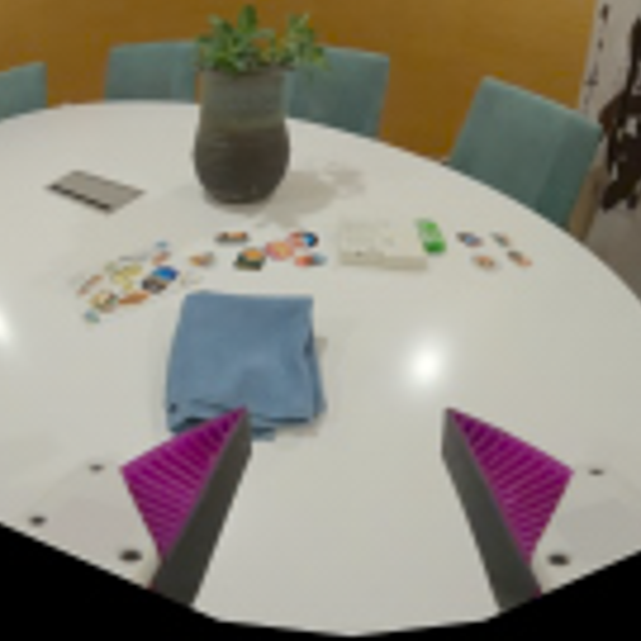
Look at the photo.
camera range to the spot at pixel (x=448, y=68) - 225.4 cm.
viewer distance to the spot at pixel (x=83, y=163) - 96.1 cm.
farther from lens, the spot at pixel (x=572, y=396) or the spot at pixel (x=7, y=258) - The spot at pixel (x=7, y=258).
